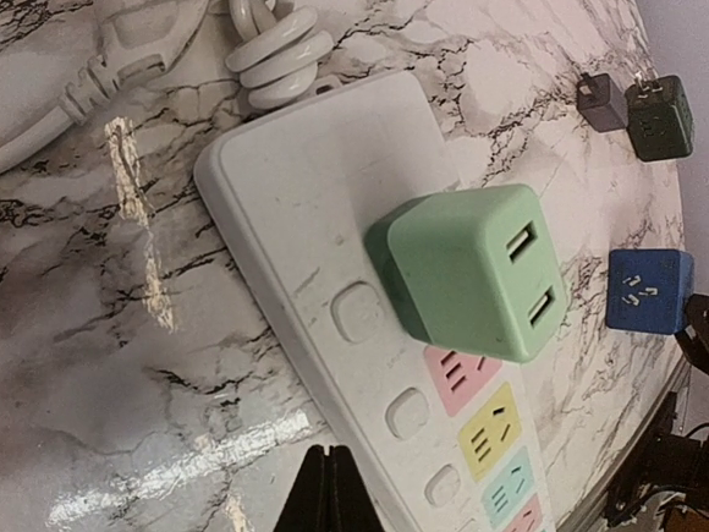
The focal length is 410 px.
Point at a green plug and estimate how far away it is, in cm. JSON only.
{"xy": [462, 258], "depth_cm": 8.6}
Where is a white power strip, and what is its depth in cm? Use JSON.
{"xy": [435, 423], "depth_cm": 13.4}
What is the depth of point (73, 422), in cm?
10.5
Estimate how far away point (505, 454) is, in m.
0.155
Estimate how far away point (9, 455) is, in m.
0.093
